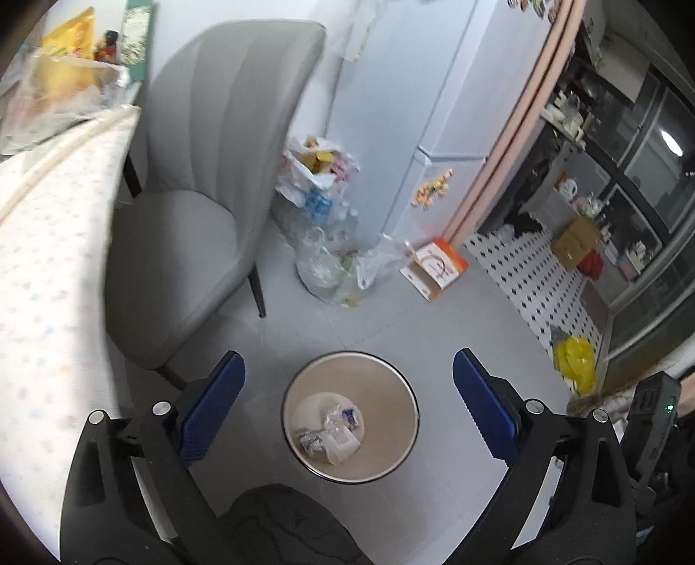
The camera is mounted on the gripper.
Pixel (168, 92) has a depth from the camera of 0.419 m.
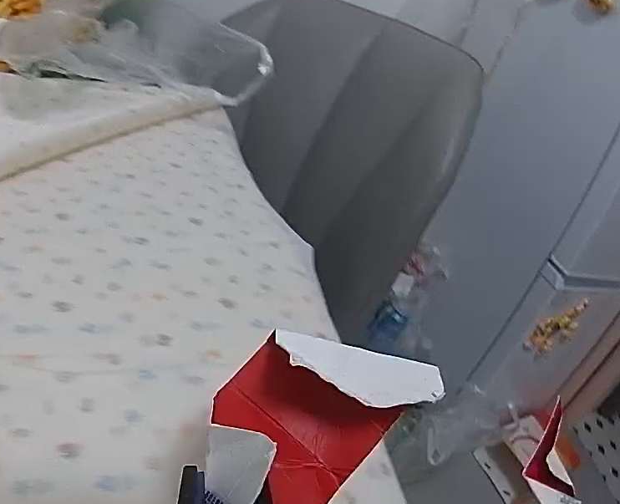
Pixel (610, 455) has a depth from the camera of 1.489 m.
